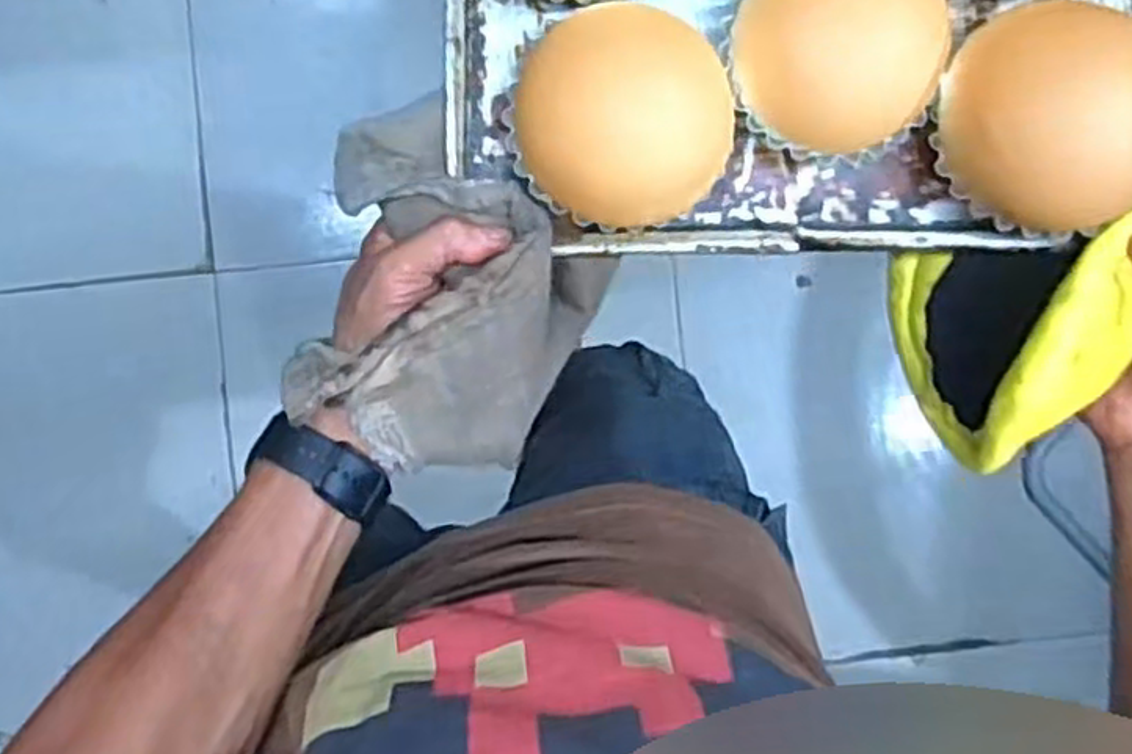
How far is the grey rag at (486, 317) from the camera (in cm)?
44.4
